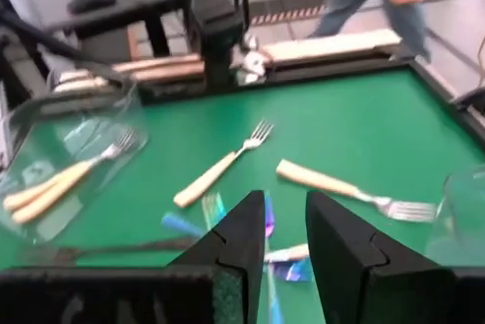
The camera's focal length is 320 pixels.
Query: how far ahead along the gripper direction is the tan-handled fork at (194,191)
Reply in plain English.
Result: 295 mm.
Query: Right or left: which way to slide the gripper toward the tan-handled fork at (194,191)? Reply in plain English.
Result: Looks like left.
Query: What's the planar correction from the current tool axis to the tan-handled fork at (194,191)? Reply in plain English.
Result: The gripper should go 88 mm left and 153 mm down.
